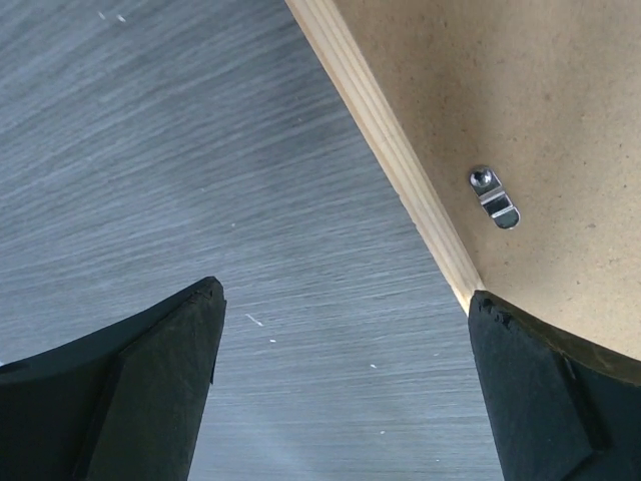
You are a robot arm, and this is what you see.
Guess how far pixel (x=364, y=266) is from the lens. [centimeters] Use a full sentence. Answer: Measured from the camera, pixel (x=364, y=266) is 18.3 centimeters away.
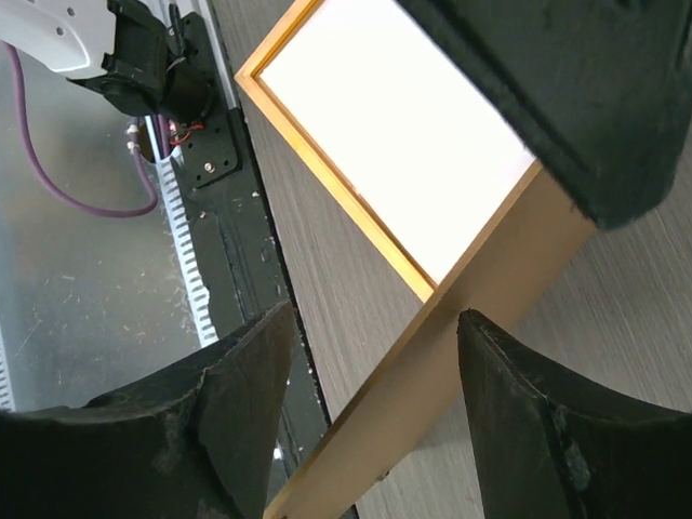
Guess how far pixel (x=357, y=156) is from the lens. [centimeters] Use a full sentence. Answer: Measured from the camera, pixel (x=357, y=156) is 46.2 centimeters away.
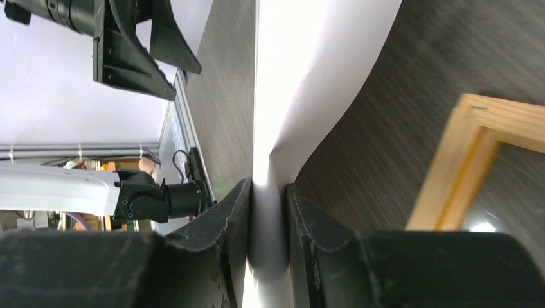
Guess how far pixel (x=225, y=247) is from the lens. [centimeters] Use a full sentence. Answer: Measured from the camera, pixel (x=225, y=247) is 7.2 centimeters away.
